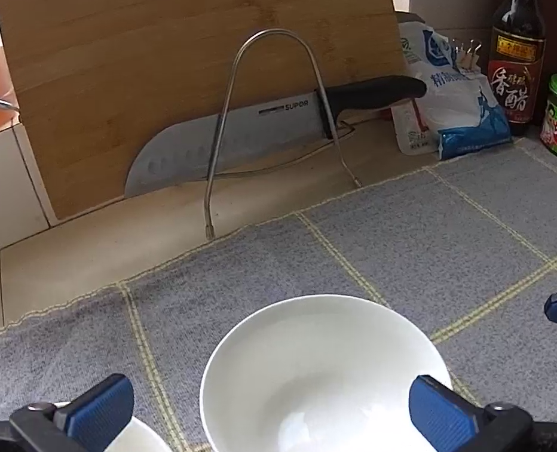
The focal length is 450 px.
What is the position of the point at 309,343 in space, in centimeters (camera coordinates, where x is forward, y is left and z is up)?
(22.3, -1.6, -6.0)

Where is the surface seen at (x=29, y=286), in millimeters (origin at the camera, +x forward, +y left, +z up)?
(320, 202, -45)

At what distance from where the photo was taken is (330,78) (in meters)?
0.383

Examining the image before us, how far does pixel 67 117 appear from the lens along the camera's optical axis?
11.02 inches

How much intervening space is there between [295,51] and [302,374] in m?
0.260

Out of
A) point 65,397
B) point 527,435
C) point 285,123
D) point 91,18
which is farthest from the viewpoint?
point 285,123

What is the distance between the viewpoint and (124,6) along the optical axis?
0.922 feet

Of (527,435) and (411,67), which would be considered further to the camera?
(411,67)

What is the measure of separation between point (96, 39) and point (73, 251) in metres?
0.177

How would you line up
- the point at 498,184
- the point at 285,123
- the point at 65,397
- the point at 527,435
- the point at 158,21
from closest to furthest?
the point at 527,435
the point at 65,397
the point at 158,21
the point at 285,123
the point at 498,184

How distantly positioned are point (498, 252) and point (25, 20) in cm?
39.0

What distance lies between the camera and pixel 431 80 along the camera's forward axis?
42.9cm

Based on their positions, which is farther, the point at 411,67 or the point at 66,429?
the point at 411,67

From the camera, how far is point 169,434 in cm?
21.6

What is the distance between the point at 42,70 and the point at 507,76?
47.4 centimetres

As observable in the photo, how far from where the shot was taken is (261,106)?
341 mm

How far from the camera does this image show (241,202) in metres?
0.388

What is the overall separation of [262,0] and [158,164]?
0.526 feet

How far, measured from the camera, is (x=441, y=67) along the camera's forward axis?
446mm

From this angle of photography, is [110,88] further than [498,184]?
No

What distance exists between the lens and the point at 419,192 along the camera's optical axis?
1.280 feet

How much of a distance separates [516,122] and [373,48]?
217mm

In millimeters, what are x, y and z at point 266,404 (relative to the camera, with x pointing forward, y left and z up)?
(213, 6, -90)
